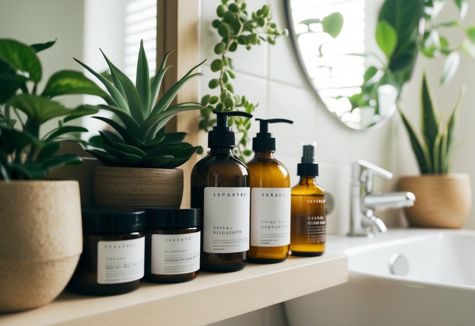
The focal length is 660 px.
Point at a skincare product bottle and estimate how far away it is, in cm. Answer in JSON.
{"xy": [222, 200], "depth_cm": 82.8}
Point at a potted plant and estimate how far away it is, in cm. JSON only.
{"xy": [141, 140], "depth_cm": 84.4}
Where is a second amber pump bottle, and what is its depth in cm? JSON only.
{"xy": [268, 200], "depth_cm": 89.9}
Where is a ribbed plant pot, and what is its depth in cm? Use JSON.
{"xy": [138, 187], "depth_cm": 81.6}
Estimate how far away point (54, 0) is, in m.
0.877
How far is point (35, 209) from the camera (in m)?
0.654
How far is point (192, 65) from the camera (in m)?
1.032
